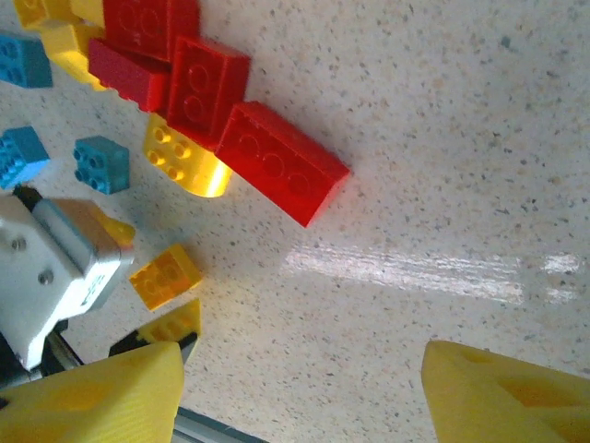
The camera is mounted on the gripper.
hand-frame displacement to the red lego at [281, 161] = left: 0.9 centimetres, up: 2.2 centimetres and forward: 10.3 centimetres
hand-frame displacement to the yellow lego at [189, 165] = left: 6.4 centimetres, up: 1.1 centimetres and forward: 13.4 centimetres
